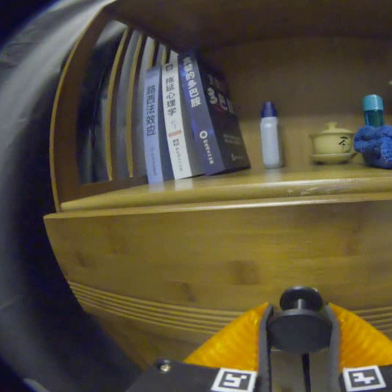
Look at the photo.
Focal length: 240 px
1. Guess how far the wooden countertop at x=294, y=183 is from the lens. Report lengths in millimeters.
That's 150mm.
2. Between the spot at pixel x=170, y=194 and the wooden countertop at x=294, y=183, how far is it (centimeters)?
approx 9.6cm
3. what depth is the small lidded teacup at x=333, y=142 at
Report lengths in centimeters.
Maybe 33.7cm.
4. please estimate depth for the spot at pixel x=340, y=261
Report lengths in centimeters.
I'd estimate 12.3cm.
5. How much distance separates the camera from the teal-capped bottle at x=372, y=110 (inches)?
Around 12.2in.
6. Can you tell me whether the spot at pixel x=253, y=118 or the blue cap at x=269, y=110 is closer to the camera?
It looks like the blue cap at x=269, y=110 is nearer.
